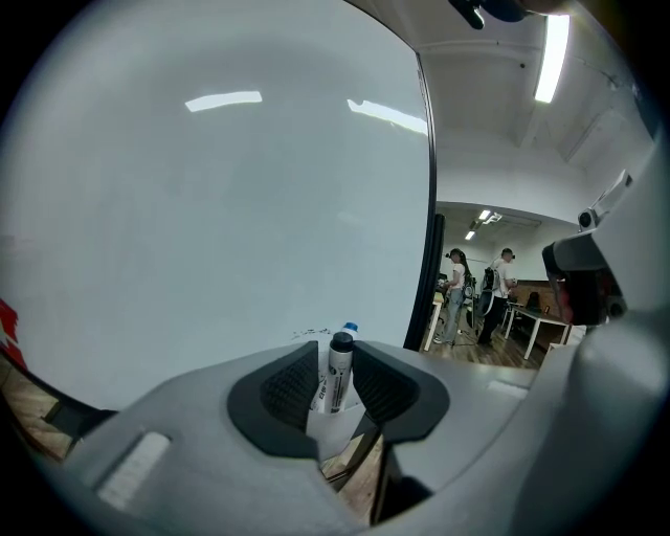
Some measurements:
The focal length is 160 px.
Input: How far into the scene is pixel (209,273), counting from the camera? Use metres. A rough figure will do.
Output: ~0.10 m
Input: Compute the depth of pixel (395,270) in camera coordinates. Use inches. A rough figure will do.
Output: ~8 in
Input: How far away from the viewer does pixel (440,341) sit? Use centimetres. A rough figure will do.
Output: ~212 cm
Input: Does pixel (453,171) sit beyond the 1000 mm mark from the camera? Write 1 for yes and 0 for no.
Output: 1
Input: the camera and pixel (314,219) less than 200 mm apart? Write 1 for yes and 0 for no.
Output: 1
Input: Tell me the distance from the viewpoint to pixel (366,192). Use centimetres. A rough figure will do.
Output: ~16 cm
